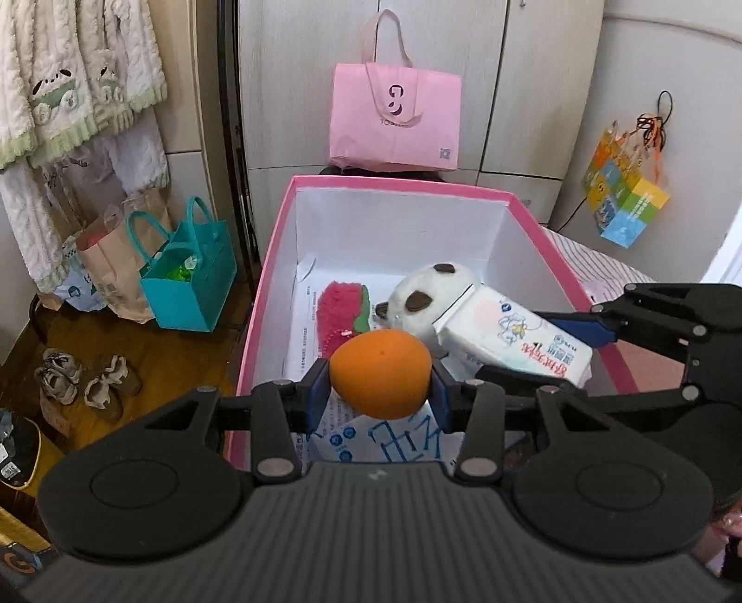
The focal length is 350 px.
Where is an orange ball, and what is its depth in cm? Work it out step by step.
Pixel: (380, 371)
Edges: (329, 374), (430, 374)
Size in pixels = 430 − 329 = 101 px
Actual size ≈ 4.0 cm
Distance = focal length × actual size ÷ size in pixels = 350 × 4.0 ÷ 101 = 13.9 cm
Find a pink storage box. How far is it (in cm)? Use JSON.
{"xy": [346, 229], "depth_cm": 31.6}
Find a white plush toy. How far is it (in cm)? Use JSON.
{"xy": [429, 291], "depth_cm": 25.3}
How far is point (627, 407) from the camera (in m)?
0.10
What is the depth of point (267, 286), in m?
0.19
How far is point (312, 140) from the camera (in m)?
0.89
